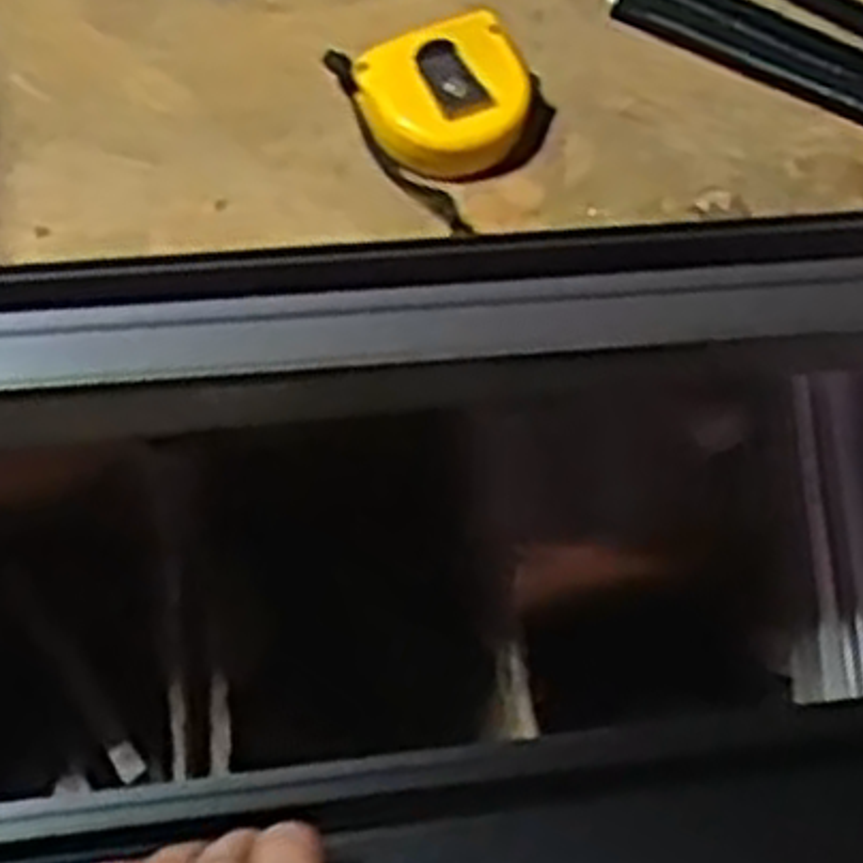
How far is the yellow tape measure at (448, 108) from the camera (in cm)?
62.4
